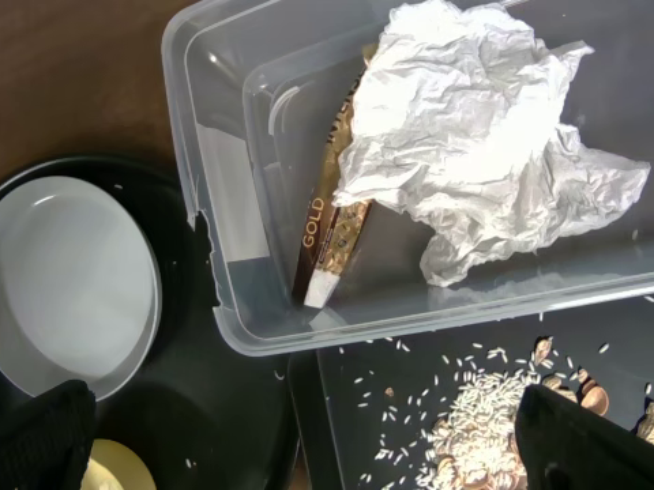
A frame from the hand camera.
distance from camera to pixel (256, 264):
0.27 m
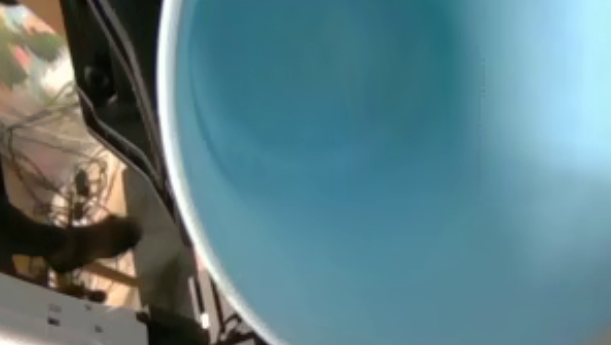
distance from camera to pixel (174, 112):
0.07 m
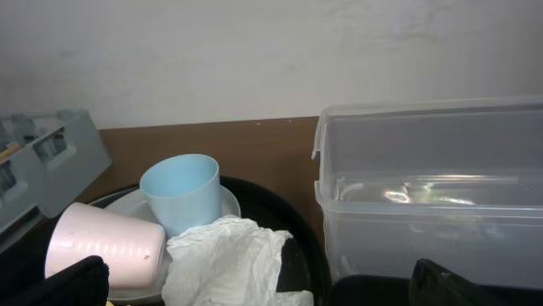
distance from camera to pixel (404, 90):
0.58 m
